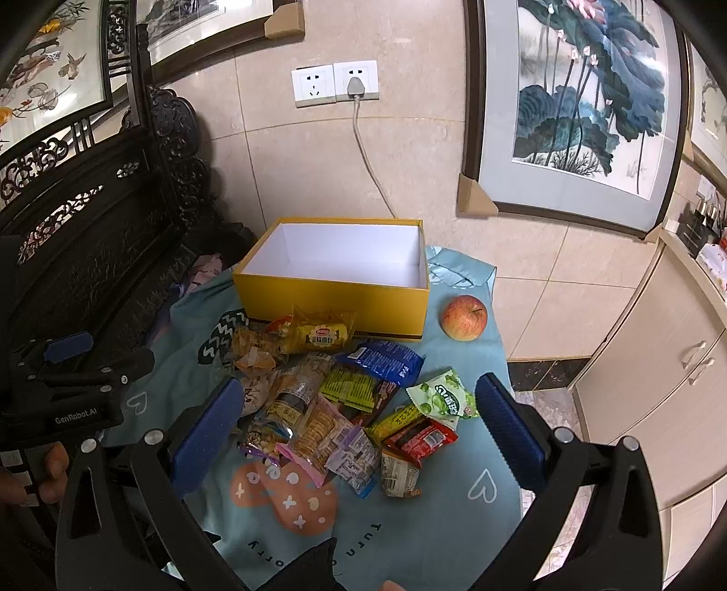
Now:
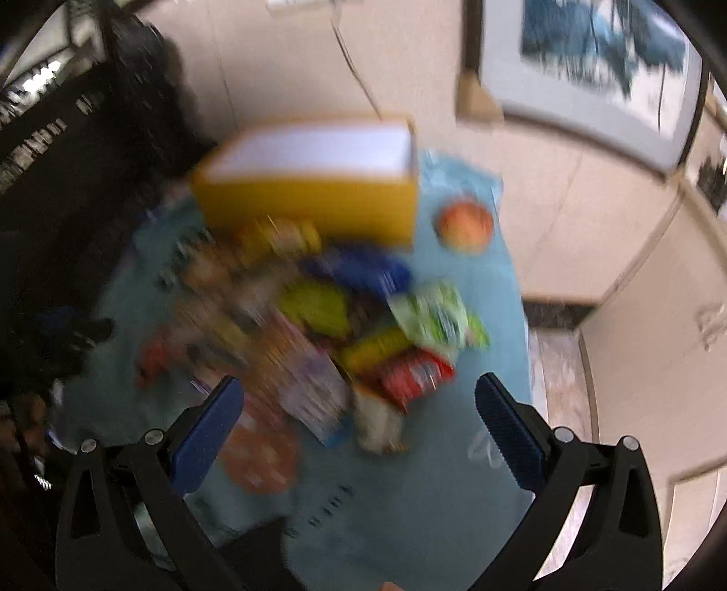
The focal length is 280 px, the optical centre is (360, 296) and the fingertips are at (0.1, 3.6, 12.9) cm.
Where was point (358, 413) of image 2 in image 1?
[384, 469]
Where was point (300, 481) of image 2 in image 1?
[339, 523]
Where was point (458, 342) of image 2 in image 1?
[458, 413]
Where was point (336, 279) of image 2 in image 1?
[364, 369]
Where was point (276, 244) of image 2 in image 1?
[312, 336]
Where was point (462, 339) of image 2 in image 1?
[461, 411]
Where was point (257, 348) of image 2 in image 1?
[303, 421]
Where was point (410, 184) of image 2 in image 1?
[422, 286]
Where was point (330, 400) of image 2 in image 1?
[363, 460]
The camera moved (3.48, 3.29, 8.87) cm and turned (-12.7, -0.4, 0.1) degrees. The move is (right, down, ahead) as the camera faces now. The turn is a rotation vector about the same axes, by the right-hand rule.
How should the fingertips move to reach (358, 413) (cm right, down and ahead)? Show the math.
Same point in image 1: (384, 469)
Lens distortion: too large to triangulate
Depth by eye ≈ 23.9 cm
Right of the camera ≈ -0.1 cm
Down from the camera ≈ 10.6 cm
From the fingertips = (right, down, depth) − fingertips = (-0.1, 10.6, 23.9) − (0.1, 3.6, 12.9) = (-0.2, 7.0, 11.0) cm
Between the fingers? no
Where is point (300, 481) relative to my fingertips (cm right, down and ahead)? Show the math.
Same point in image 1: (339, 523)
Lens distortion: too large to triangulate
Depth by eye ≈ 22.5 cm
Right of the camera ≈ -5.8 cm
Down from the camera ≈ 18.1 cm
From the fingertips = (right, down, depth) − fingertips = (-5.8, 18.1, 22.5) − (0.1, 3.6, 12.9) = (-5.9, 14.5, 9.6) cm
Between the fingers? no
